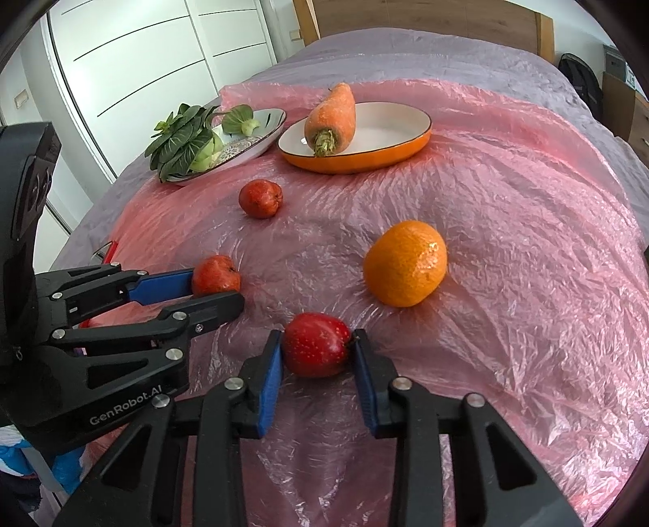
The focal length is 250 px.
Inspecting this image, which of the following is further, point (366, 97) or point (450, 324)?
point (366, 97)

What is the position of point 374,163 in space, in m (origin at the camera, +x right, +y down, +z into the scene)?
(0.047, -0.089, 0.190)

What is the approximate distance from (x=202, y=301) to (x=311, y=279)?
0.203 ft

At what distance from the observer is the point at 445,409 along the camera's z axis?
0.066 meters

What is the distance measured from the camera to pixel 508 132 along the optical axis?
0.189 metres

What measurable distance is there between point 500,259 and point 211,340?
0.567 ft

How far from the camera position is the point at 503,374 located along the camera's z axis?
8.1 cm

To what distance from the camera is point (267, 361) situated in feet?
0.300

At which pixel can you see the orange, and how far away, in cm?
(405,262), 10.4 cm

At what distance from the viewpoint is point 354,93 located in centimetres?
28.8

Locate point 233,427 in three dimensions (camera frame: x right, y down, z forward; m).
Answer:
(-0.025, 0.046, 0.061)

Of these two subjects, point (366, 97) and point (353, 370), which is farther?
point (366, 97)

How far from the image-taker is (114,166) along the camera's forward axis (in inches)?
25.45

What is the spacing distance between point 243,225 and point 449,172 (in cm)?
16.5

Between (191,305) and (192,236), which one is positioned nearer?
(191,305)

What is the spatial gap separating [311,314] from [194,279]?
3.20 inches

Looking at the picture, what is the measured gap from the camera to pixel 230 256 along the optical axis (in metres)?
0.169

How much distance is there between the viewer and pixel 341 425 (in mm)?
94
